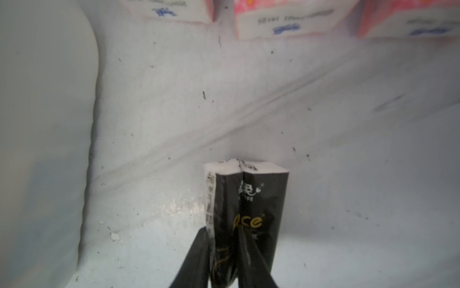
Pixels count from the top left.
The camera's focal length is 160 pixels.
Operator: left/right + up/down from the tool axis to the pink Tempo pack at (264,18)
Answer in a sentence.
Robot: Lining the jaws up with the pink Tempo pack at (264,18) requires a translation of 18 mm to the right and 103 mm up.
Operator: how far forward must the claw go to be level with the pink Tempo pack at (264,18)
Answer in a sentence.
Robot: Only counting the approach direction, the pink Tempo pack at (264,18) is forward of the fingertip plane by 31 mm.
